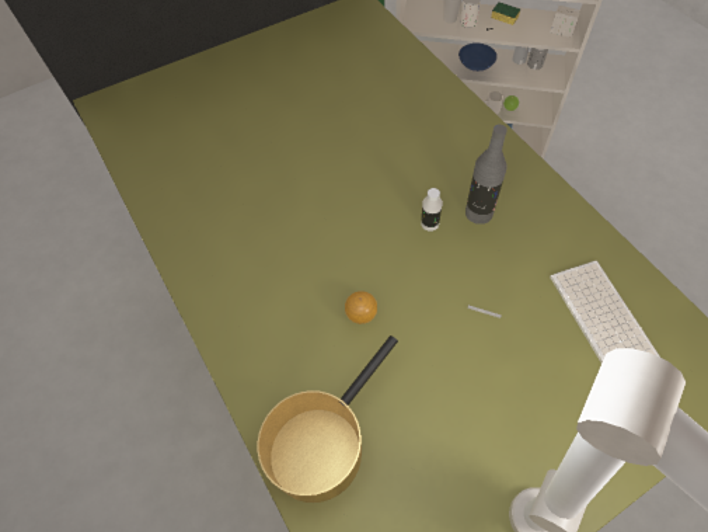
The keyboard at (600, 310) — depth (feet)? Round it.

I'd estimate 4 ft.

Find out if the bottle at (431, 209) is farther than 2.7 ft from the camera

yes

Give the depth of pixel (296, 480) relative to the camera. Answer in feet. Round it.

Depth: 4 ft.

Estimate depth: the pot at (316, 440). Answer in feet. Round it.

The depth is 4 ft.

